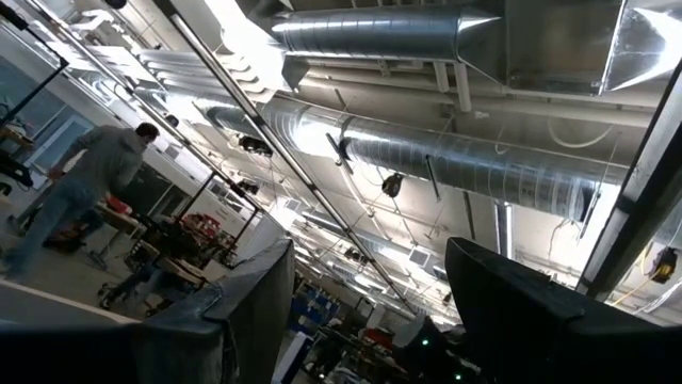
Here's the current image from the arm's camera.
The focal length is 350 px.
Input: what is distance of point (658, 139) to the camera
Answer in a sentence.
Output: In this image, the depth of point (658, 139) is roughly 117.2 cm.
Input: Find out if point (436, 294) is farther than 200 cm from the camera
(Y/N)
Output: Y.
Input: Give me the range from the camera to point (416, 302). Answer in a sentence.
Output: Along the camera's viewing axis, point (416, 302) is 504.6 cm out.
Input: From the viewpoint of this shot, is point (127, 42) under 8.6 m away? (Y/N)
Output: Y.
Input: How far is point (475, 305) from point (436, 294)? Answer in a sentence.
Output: The distance separating point (475, 305) and point (436, 294) is roughly 516.9 cm.
